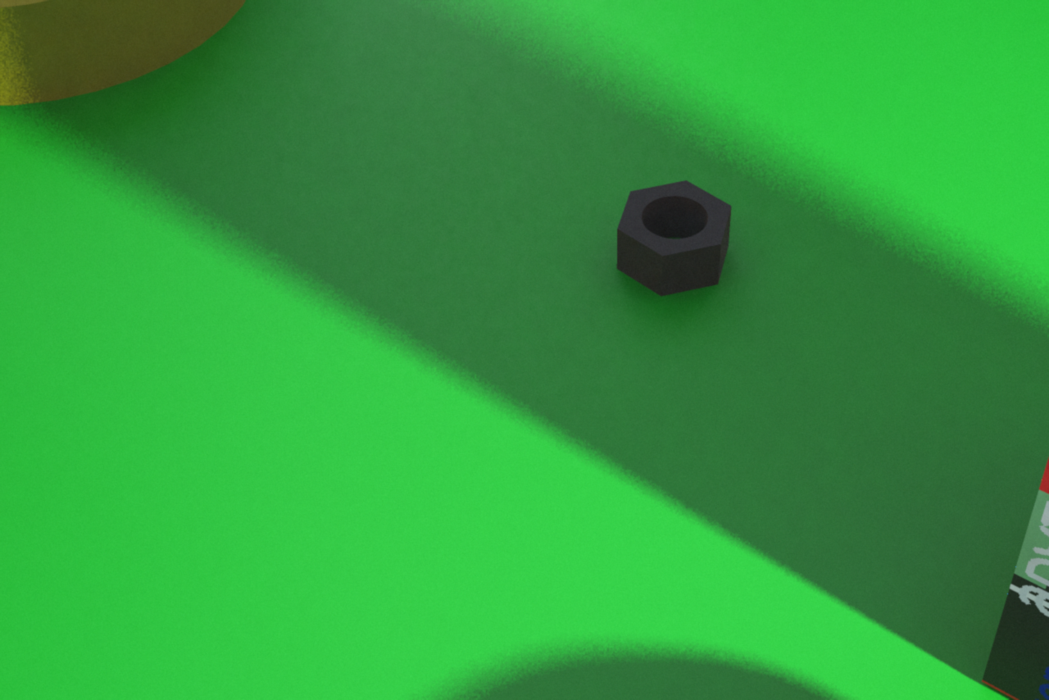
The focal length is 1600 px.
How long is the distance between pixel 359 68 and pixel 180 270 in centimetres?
7.1

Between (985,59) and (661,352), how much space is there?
0.12m

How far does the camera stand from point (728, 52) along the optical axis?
0.35 m

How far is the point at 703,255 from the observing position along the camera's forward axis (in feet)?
0.95

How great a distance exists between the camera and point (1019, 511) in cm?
25.7

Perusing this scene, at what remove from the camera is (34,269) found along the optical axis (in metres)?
0.31

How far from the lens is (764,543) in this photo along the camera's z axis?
0.25 m

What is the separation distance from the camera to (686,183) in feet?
0.99

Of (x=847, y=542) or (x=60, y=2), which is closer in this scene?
(x=847, y=542)

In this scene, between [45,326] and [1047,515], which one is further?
[45,326]

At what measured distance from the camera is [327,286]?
0.985 ft

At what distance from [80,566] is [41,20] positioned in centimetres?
13.2

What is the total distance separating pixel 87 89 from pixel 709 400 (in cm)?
15.9

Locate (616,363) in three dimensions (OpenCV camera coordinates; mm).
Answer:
(16, 2, 283)

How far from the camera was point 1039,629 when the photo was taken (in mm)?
219

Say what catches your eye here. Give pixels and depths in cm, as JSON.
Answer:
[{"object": "nut", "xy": [674, 220], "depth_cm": 30.4}]

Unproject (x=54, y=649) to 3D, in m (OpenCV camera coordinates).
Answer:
(-0.072, 0.046, 0.244)

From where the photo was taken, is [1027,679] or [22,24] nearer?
[1027,679]
